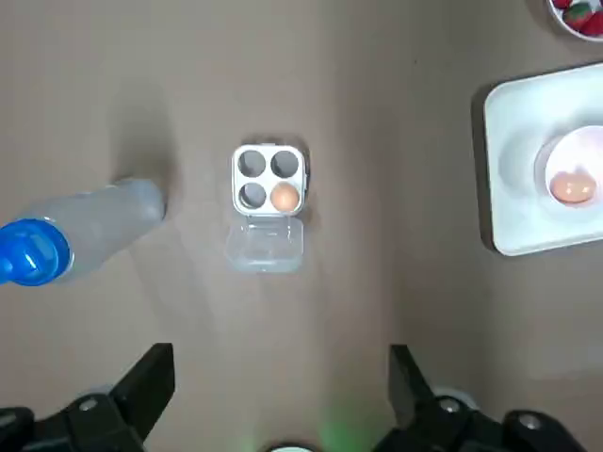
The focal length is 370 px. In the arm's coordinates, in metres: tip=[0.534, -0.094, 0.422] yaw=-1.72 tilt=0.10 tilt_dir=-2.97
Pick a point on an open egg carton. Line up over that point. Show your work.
Open egg carton: at (268, 180)
Where the gripper would land: (292, 207)
Offset right in the image ≈ -0.036 m
Offset up in the image ≈ 0.038 m
Image right, in the arm's axes = (cos(yaw), sin(yaw)) = (cos(-1.72), sin(-1.72)) = (-0.149, -0.989)
Image up, in the arm's axes = (-sin(yaw), cos(yaw)) = (0.989, -0.149)
Move = offset right · image right + offset up · image up = -0.036 · (-0.149, -0.989) + 0.038 · (0.989, -0.149) = (0.043, 0.030) m
Target = tip + move = (0.534, -0.094) + (0.043, 0.030) = (0.577, -0.064) m
Distance to move = √(0.043² + 0.030²) = 0.052 m
Lined up before the move (within 0.02 m)? 0.052 ≥ 0.02, so no
